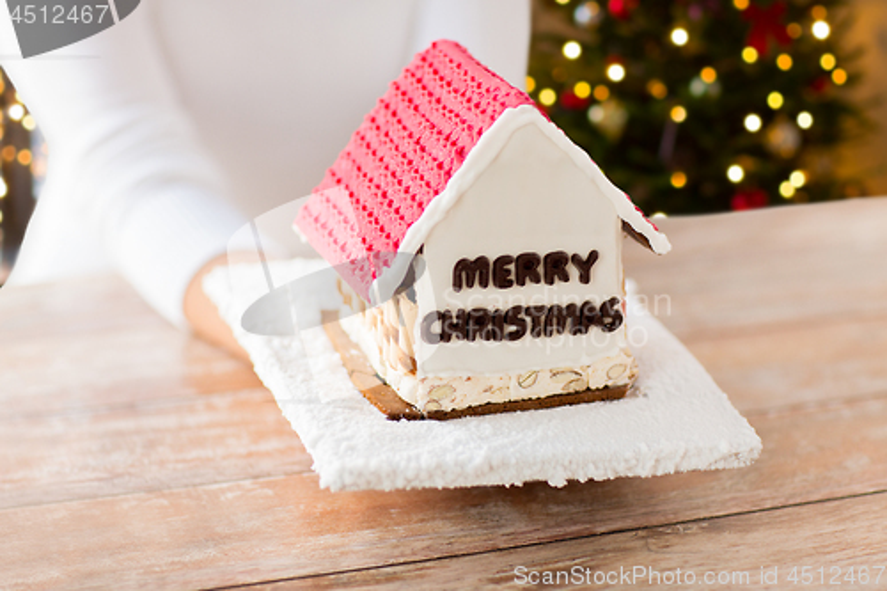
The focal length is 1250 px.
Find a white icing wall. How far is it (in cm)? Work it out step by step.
Position in the image: (515, 228)
Edges: (485, 373), (547, 123)
Apparent size = sqrt((547 - 485)^2 + (373 - 123)^2) = 258 px
Physical size ≈ 14.2 cm
Depth = focal length * physical size / apparent size = 1250 * 14.2 / 258 = 68.8 cm
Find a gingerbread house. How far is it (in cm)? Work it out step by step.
Position in the image: (476, 247)
Edges: (391, 84), (565, 403)
Apparent size = sqrt((565 - 391)^2 + (403 - 84)^2) = 363 px
Physical size ≈ 20.5 cm
Depth = focal length * physical size / apparent size = 1250 * 20.5 / 363 = 70.6 cm
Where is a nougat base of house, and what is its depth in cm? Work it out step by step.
Position in the image: (455, 391)
Edges: (334, 345), (621, 394)
Apparent size = sqrt((621 - 334)^2 + (394 - 345)^2) = 291 px
Physical size ≈ 17.0 cm
Depth = focal length * physical size / apparent size = 1250 * 17.0 / 291 = 73.0 cm
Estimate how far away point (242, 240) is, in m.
0.88
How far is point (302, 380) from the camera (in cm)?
74.7
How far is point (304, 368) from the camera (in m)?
0.76
